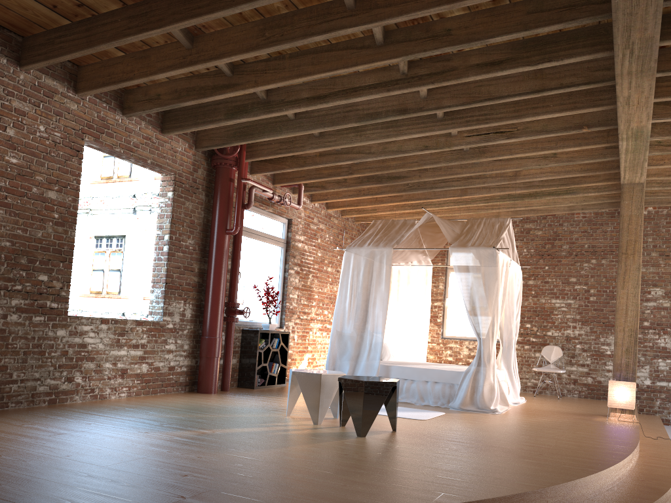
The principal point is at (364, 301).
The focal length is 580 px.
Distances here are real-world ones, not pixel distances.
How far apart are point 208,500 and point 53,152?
4.22m

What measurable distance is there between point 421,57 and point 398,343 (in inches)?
225

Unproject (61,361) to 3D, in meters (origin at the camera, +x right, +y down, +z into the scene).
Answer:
(-3.01, 0.60, 5.74)

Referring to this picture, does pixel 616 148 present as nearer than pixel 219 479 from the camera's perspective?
No

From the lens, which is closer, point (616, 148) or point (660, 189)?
point (616, 148)

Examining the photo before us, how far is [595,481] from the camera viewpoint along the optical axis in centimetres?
417

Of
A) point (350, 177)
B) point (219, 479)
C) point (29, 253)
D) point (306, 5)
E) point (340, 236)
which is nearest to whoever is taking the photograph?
point (219, 479)

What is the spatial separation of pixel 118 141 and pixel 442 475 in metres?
4.96

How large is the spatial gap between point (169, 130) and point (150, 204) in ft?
51.6

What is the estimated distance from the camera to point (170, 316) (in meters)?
7.08

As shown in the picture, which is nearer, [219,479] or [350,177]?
[219,479]

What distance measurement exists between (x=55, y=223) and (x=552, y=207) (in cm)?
820

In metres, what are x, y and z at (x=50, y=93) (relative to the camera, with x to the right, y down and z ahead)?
(-3.00, -1.99, 5.52)

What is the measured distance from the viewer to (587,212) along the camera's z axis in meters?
10.4

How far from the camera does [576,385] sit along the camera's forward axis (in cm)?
1024

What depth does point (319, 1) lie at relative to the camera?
461 cm

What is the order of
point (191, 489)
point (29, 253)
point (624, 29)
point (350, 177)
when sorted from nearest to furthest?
point (191, 489), point (624, 29), point (29, 253), point (350, 177)

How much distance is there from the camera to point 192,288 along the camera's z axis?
7.42 metres

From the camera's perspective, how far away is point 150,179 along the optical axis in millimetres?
21467

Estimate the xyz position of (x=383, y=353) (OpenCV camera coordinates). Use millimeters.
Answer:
(297, 786, 8749)

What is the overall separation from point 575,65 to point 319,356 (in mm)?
6613

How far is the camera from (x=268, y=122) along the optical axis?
22.7ft

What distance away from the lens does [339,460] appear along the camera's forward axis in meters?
4.05
